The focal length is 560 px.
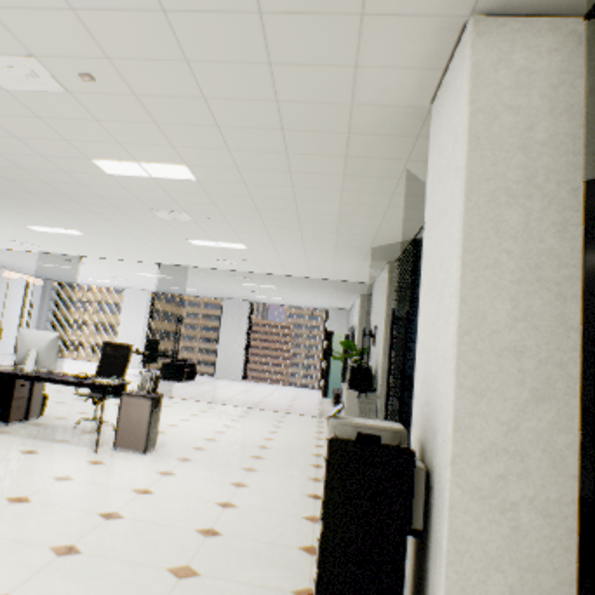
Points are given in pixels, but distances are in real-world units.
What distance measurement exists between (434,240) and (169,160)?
2.96m

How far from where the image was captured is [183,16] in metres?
2.73

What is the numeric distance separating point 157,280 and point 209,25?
587 inches

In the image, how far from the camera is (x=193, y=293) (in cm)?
2035

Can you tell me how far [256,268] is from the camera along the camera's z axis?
12.0 meters

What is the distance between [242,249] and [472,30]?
24.2 ft

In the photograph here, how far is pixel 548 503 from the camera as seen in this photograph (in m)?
2.41

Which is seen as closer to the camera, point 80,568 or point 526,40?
point 526,40

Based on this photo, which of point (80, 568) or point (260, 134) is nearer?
point (80, 568)

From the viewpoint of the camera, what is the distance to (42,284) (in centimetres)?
2108

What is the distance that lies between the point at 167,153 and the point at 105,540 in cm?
316

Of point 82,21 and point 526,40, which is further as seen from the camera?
point 82,21

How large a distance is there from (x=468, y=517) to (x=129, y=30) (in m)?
2.89

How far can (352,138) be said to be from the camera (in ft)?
13.8

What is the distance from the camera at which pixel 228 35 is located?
2.89 metres

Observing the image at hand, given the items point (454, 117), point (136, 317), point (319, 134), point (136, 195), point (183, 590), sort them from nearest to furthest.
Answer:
point (454, 117)
point (183, 590)
point (319, 134)
point (136, 195)
point (136, 317)

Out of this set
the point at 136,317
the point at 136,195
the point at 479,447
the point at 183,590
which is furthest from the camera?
the point at 136,317

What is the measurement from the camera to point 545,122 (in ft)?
8.37

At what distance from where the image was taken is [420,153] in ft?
14.6

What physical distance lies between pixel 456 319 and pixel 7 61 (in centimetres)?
313

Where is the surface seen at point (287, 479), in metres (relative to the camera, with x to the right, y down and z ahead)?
(-0.14, 1.92, 6.17)

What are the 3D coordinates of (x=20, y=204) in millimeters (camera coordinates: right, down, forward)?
(-4062, -1377, 7666)

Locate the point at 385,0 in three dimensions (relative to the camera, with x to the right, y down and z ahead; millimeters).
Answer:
(399, -1382, 2526)
